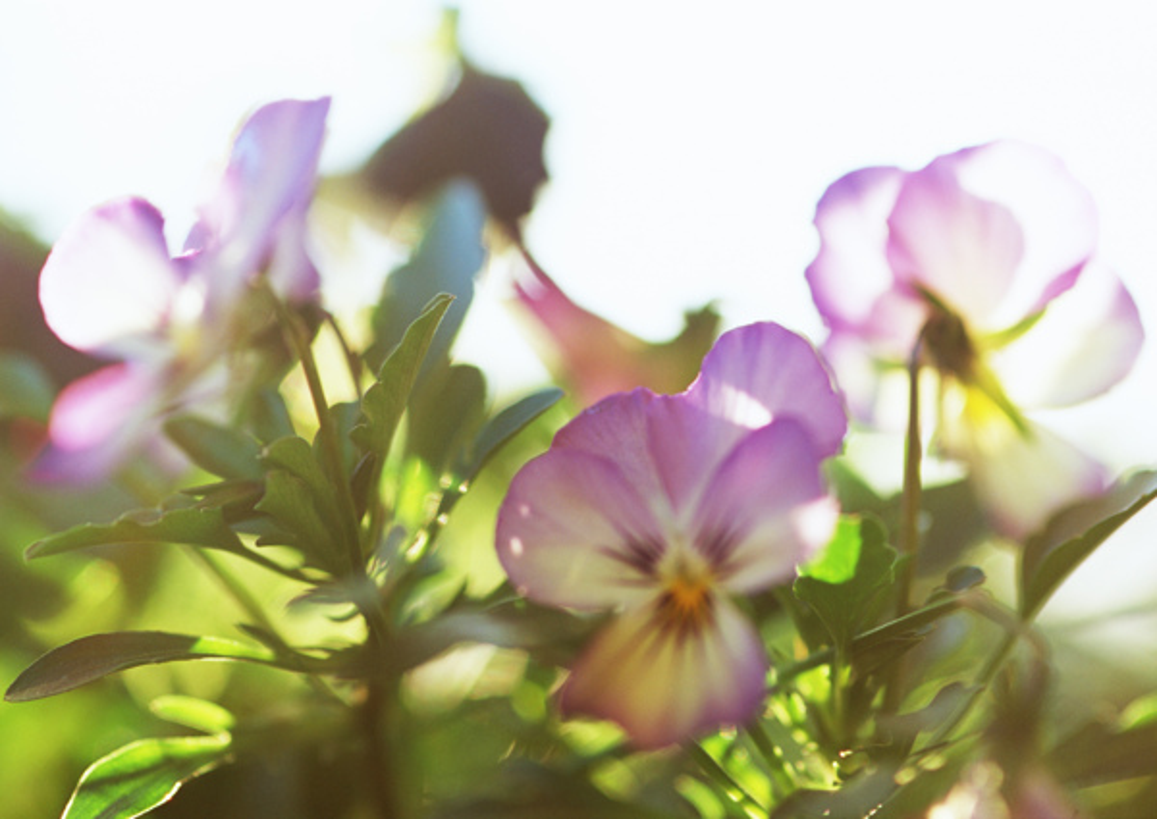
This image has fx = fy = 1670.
Q: Length of the pink petal at x=670, y=675 (longest side) in centimetres? Roughly is fine. Tell me briefly.
A: Looks like 2cm.
Q: Roughly how long would you say the blurred pansy flower at x=679, y=528 is in centimetres? Roughly is fine. Tell me briefly.
A: It measures roughly 4cm.
Q: Need to know how long the white and purple petal at x=265, y=201 is before moving on. I need it in centimetres. Roughly is fine. Tell me briefly.
A: It's about 2cm long.
Q: How far back from the lens is the blurred pansy flower at x=679, y=528 in centimetres? Roughly is fine. Tell me briefly.
A: Roughly 15cm from the viewpoint.
Q: What's the depth of the small green leaflet at x=147, y=532 in this frame in centimetres? Roughly is fine. Tell me briefly.
A: Roughly 15cm from the viewpoint.
